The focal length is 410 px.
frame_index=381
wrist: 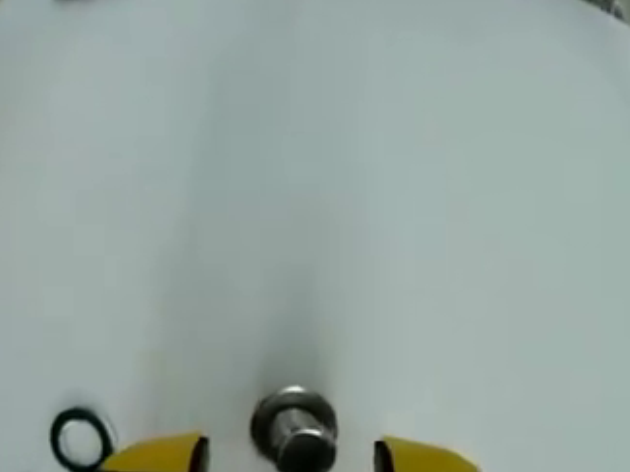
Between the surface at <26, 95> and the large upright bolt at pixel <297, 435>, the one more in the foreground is the large upright bolt at pixel <297, 435>.
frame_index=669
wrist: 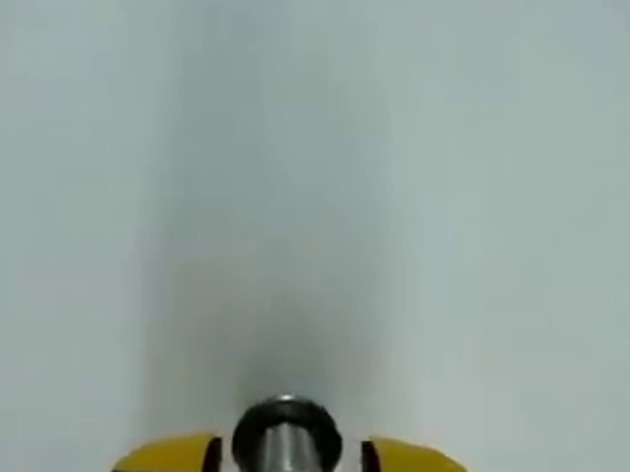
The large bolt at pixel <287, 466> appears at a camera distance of 83 millimetres.
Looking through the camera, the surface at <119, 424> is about 128 millimetres away.
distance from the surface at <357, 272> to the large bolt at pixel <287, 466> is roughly 80 millimetres
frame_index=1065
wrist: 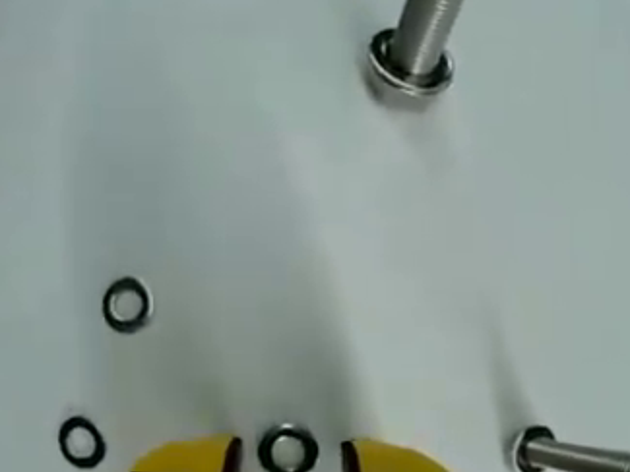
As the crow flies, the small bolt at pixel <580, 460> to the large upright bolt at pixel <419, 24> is 148 millimetres.
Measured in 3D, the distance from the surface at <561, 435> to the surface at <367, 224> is 112 millimetres.
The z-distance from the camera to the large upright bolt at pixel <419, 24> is 127 millimetres.
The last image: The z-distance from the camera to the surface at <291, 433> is 119 millimetres.
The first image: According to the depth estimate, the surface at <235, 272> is 184 millimetres from the camera.
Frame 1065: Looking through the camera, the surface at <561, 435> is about 123 millimetres away.
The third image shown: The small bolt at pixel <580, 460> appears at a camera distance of 87 millimetres.
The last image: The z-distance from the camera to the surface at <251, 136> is 154 millimetres.
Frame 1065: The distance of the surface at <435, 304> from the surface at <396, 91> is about 90 millimetres.
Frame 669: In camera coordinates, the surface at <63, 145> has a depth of 152 millimetres.
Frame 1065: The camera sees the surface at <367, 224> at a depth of 145 millimetres.
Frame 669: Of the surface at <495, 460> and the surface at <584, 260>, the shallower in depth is the surface at <495, 460>.
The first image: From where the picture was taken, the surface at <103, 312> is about 170 millimetres away.
